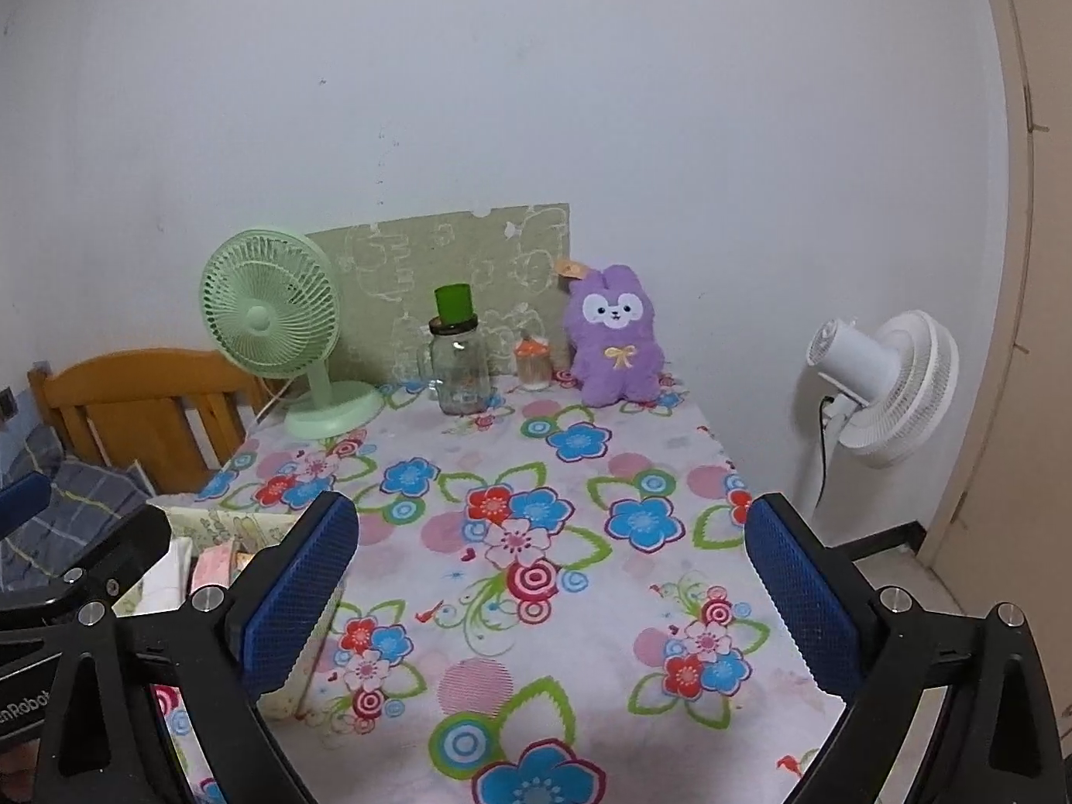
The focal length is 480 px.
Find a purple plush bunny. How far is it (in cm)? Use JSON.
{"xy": [607, 318], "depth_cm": 69.6}
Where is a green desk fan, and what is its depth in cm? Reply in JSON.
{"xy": [267, 287], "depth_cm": 52.8}
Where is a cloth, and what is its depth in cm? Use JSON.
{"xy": [560, 647], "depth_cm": 33.0}
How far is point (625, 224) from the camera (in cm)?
74.2
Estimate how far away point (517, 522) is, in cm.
47.5
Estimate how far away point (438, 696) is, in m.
0.287
